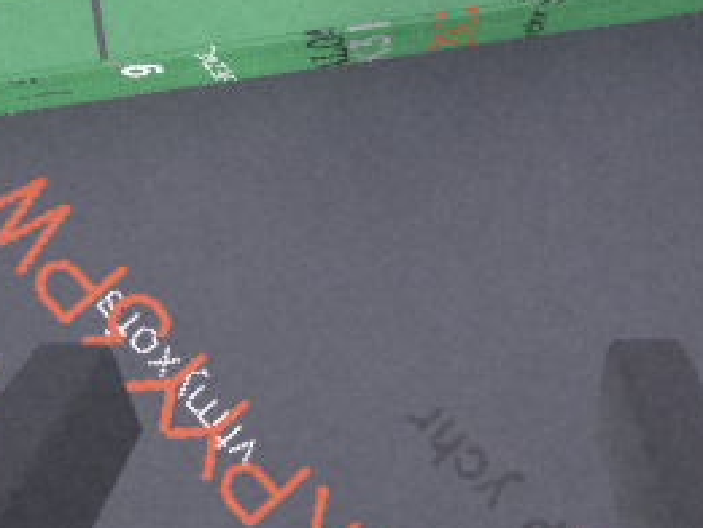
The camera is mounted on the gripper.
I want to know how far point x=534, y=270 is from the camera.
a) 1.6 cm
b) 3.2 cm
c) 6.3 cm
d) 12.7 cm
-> d) 12.7 cm
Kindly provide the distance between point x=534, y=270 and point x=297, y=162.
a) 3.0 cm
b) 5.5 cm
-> b) 5.5 cm
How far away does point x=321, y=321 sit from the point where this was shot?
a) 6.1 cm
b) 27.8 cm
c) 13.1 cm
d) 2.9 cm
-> c) 13.1 cm
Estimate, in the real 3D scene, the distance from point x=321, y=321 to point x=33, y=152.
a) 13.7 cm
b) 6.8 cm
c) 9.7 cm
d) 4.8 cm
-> b) 6.8 cm
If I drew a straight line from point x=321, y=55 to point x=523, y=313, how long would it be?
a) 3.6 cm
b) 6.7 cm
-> b) 6.7 cm
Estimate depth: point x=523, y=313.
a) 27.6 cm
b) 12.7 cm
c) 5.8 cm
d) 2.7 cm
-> b) 12.7 cm
